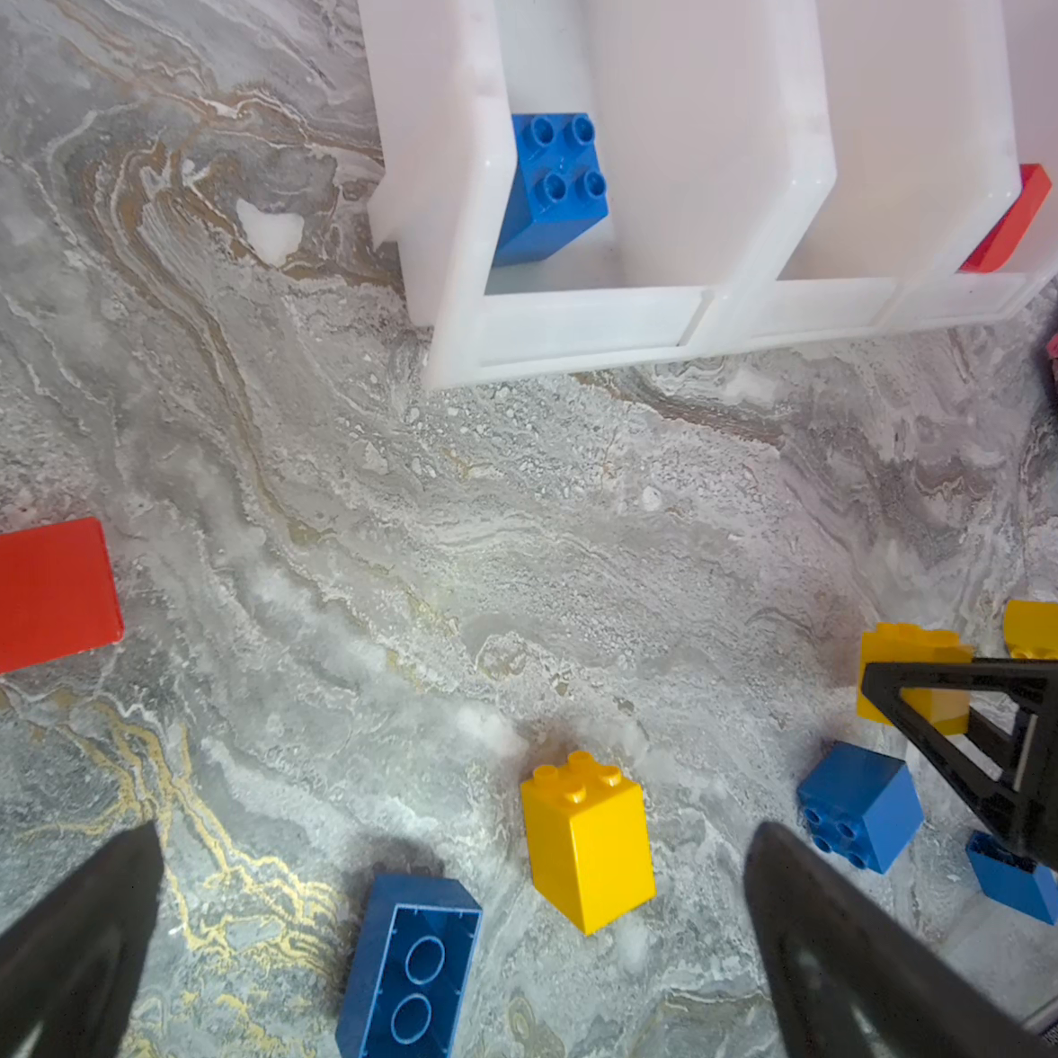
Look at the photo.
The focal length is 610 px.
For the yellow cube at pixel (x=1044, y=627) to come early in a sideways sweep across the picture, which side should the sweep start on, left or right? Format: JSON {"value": "right"}
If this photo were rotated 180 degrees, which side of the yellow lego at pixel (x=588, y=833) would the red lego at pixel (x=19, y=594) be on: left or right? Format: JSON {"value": "right"}
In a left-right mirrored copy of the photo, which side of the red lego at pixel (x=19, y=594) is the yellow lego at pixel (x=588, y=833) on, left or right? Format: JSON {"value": "left"}
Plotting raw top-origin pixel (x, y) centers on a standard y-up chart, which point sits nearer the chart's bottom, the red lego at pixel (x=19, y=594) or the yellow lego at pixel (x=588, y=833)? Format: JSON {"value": "the red lego"}
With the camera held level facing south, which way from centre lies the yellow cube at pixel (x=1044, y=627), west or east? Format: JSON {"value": "west"}
